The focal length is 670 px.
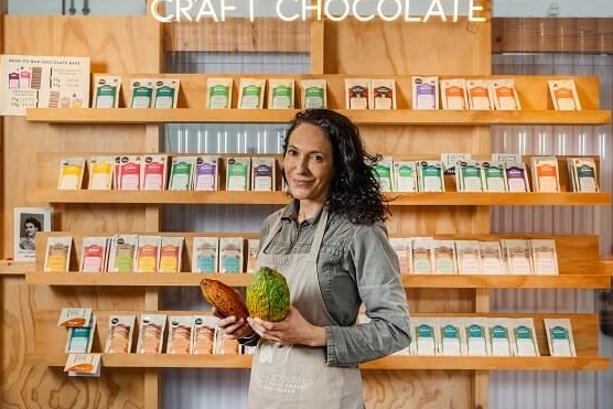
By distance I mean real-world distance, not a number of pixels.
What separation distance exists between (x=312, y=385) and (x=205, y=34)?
242cm

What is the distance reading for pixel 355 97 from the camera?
3343 mm

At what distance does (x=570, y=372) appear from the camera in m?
3.61

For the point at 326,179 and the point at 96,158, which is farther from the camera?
the point at 96,158

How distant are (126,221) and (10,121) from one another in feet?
2.76

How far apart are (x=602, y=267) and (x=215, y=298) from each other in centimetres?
248

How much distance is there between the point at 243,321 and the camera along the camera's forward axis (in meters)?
1.73

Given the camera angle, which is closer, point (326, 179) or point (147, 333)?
point (326, 179)

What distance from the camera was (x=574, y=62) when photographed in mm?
3611

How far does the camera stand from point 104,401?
359cm

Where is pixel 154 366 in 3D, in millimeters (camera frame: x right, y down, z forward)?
(-744, 796, 3273)

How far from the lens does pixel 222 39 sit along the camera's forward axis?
11.8 ft

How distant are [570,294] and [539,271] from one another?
43cm

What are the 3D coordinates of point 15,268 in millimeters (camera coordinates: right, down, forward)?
(-1535, 338, 3526)

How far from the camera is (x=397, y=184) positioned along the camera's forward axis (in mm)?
3292

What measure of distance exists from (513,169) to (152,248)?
1845 millimetres

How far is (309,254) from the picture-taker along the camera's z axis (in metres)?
1.73

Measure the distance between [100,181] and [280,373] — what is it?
1.98 m

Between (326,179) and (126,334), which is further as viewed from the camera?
(126,334)

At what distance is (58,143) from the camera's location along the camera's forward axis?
11.8 feet

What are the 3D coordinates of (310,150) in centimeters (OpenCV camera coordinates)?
(1, -14, 171)
